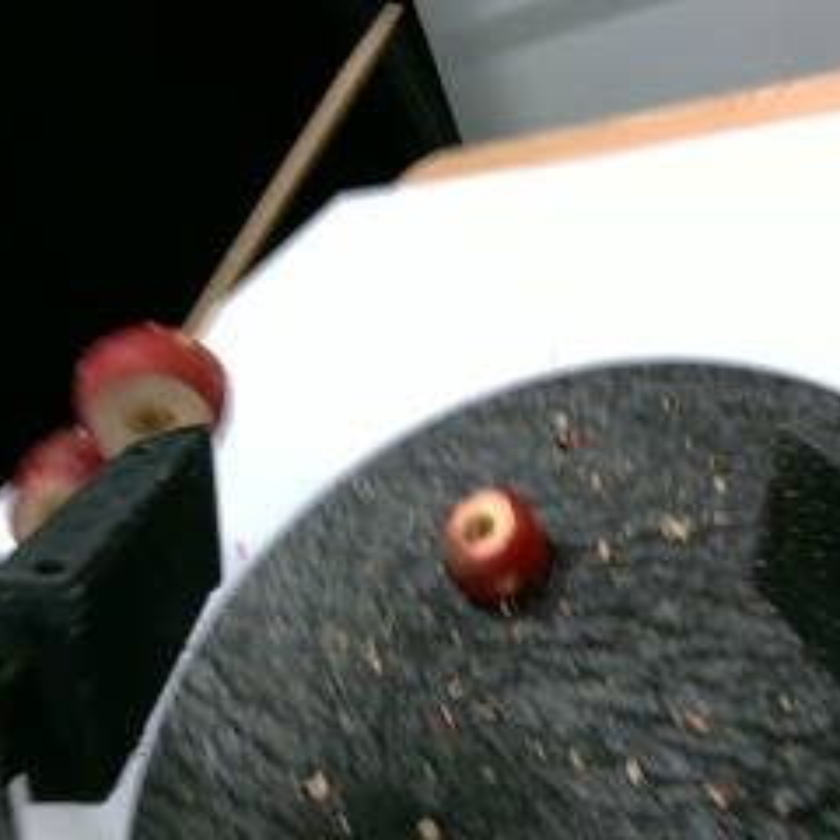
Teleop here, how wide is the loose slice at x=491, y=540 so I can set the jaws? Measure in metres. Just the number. 0.026
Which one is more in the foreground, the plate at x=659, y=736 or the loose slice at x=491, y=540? plate
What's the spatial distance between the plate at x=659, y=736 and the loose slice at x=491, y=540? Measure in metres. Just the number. 0.063
